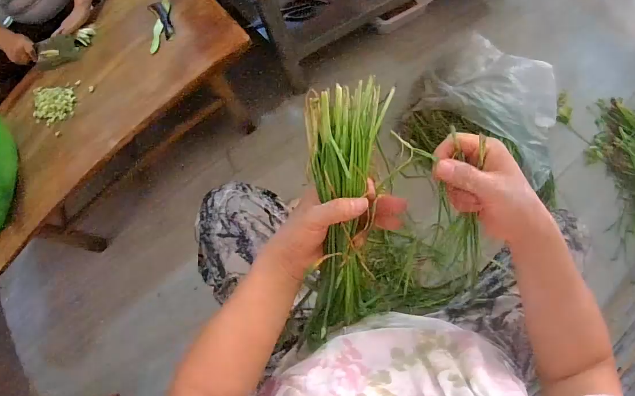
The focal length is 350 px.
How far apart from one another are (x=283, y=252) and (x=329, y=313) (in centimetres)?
9.8

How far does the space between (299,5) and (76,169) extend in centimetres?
71.9

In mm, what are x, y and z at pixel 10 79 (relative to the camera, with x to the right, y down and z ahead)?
(-907, -349, 693)

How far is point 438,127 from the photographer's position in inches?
34.04

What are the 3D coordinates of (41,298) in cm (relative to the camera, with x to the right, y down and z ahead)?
(-98.3, 36.2, 93.0)

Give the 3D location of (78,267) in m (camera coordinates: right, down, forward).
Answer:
(-0.826, 0.241, 0.997)

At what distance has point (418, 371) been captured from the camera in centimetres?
30.1

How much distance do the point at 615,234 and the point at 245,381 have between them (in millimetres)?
1082

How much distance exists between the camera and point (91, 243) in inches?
38.18

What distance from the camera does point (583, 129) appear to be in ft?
2.78

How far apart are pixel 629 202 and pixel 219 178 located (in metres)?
1.27

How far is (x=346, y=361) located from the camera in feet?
1.03

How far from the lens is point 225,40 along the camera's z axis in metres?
0.65

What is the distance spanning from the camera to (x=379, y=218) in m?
0.88

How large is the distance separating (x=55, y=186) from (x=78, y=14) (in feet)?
1.53

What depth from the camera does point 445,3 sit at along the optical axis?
979 mm

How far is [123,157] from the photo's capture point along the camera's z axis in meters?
0.72

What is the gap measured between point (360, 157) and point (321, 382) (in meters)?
0.21
